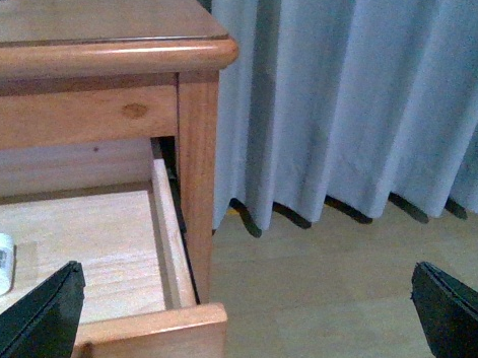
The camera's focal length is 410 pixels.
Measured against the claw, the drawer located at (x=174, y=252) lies left.
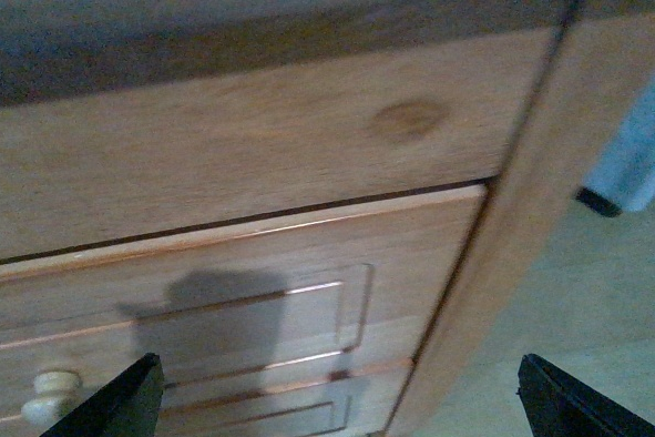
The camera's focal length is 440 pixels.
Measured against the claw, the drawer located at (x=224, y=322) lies left.
